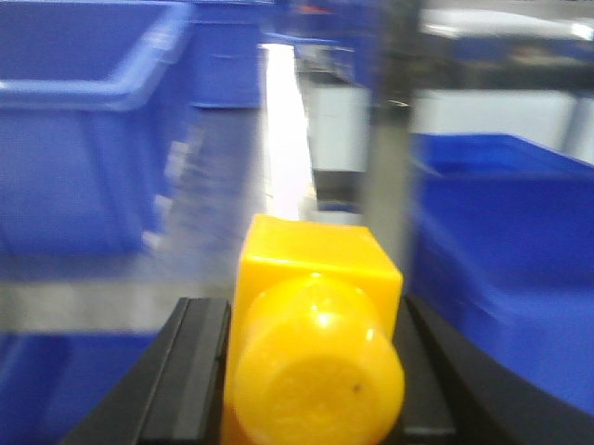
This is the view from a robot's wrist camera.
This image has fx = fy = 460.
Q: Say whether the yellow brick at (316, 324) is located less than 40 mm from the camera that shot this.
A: no
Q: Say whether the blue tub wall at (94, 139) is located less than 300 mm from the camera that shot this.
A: no
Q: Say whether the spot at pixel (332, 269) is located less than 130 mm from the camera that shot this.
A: yes
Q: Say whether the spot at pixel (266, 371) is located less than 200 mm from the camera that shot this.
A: yes
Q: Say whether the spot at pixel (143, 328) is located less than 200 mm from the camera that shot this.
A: no
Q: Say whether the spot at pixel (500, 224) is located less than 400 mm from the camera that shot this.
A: no
